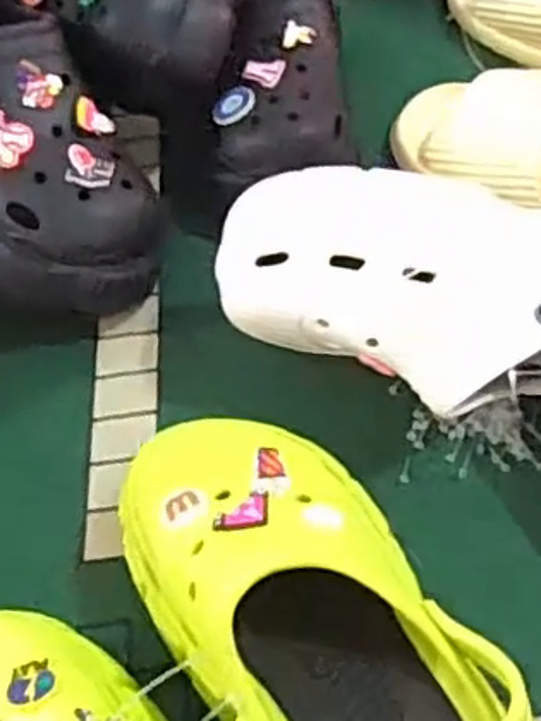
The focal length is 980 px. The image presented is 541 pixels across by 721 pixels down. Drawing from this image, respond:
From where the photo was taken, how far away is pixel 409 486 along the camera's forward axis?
533 mm

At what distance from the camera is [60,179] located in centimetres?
58.1

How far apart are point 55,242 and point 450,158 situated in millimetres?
258

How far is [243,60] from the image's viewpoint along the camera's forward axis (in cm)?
64.5

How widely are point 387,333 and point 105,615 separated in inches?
8.27

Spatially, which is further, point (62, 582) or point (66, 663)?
point (62, 582)

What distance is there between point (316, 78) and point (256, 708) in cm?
40.2

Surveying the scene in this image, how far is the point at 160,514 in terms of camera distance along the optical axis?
44.8 centimetres

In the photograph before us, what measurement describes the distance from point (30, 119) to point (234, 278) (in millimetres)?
170

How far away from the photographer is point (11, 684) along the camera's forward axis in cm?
40.9

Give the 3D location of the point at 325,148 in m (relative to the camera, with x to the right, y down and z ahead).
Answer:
(0.036, -0.134, 0.617)

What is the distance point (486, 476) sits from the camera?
0.53 metres

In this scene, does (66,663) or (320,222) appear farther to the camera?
(320,222)

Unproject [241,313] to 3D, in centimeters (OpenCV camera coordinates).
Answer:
(-1.5, -2.5, 52.0)

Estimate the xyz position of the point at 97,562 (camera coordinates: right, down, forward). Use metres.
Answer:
(-0.094, 0.111, 0.545)

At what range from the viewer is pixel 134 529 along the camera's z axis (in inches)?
18.82

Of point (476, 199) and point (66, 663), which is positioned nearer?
point (66, 663)

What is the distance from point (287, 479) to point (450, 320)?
0.386ft

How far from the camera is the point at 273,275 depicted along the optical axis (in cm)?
50.5

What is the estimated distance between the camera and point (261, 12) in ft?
2.11

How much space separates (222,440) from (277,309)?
0.249 feet
